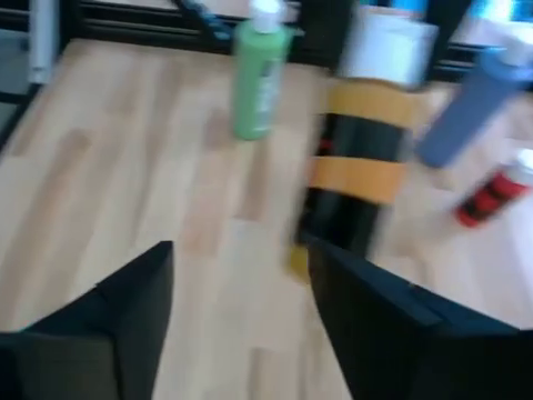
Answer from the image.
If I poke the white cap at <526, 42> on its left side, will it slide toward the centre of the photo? no
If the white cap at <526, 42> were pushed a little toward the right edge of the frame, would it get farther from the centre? yes
